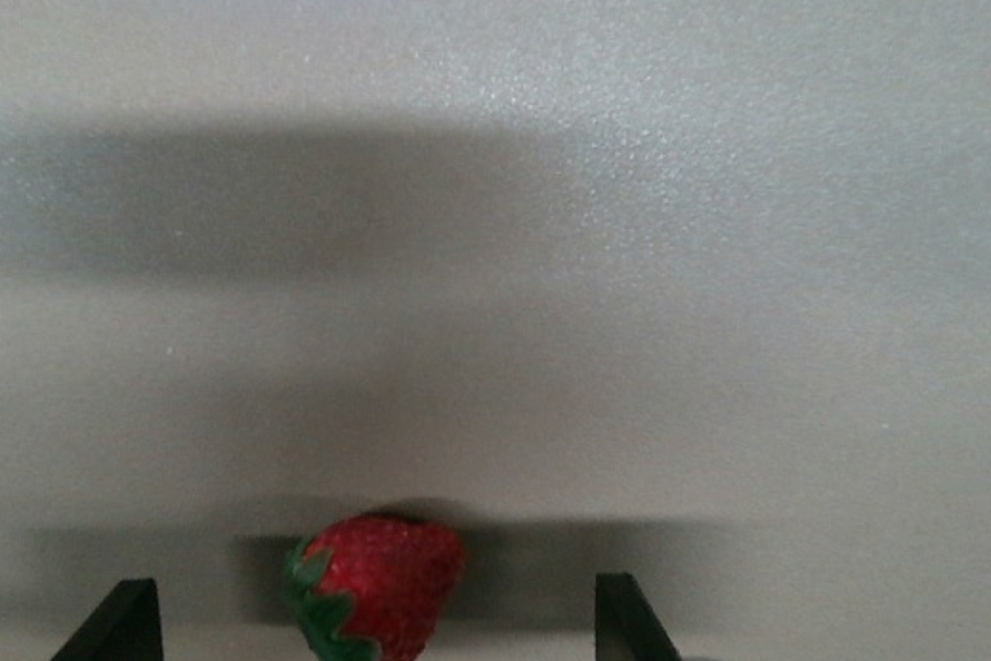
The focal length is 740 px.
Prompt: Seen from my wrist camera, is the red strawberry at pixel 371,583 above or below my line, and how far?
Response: Up by 1.3 cm.

